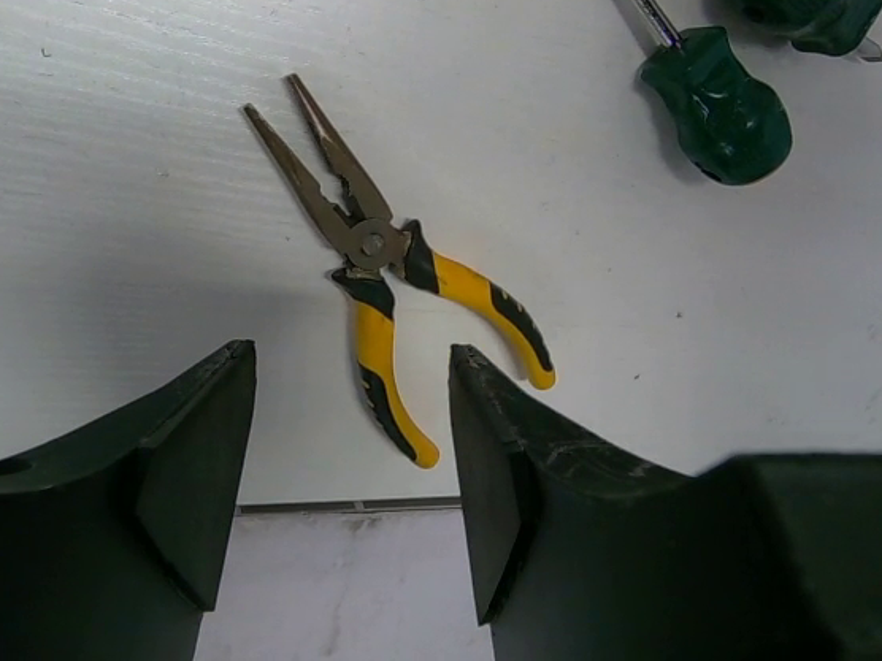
Query: To blur out the stubby green-handled screwdriver at pixel [735, 133] for privacy, which half of the image should I blur, right or left?
Result: Right.
Query: To crop away whatever lies beyond the stubby green-handled screwdriver at pixel [735, 133], on the side opposite the pliers at pixel [360, 232], which edge of the image would you trim, right or left?
Result: Right.
